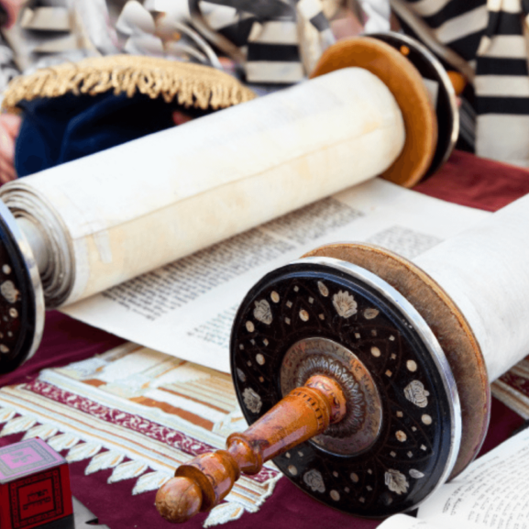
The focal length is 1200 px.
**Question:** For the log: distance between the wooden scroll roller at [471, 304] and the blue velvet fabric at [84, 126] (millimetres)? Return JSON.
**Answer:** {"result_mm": 599}

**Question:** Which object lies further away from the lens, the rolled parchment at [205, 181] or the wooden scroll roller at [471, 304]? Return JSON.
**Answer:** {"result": "rolled parchment"}

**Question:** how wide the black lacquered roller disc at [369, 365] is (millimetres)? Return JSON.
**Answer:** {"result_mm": 197}

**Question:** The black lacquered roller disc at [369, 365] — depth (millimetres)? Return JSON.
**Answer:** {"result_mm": 864}

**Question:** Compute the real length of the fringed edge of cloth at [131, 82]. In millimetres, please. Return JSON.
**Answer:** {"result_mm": 270}

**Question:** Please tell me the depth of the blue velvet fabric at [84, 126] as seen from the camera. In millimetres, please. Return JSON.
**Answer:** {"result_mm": 1326}

